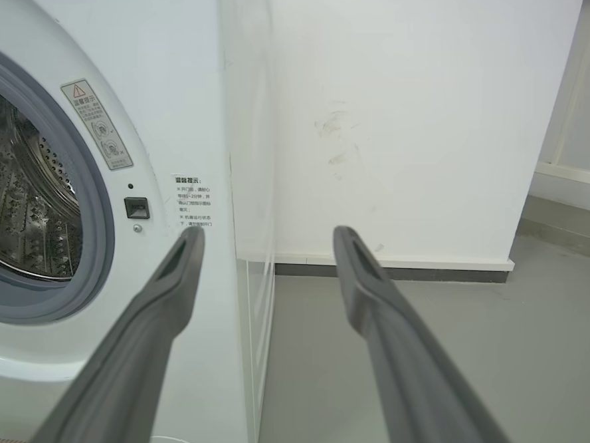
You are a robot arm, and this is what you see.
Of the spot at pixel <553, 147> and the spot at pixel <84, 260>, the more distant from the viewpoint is the spot at pixel <553, 147>.
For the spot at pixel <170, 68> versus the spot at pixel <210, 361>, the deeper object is the spot at pixel <210, 361>.
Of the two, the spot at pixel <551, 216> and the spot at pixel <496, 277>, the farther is the spot at pixel <551, 216>.
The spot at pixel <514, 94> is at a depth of 81.0 centimeters.
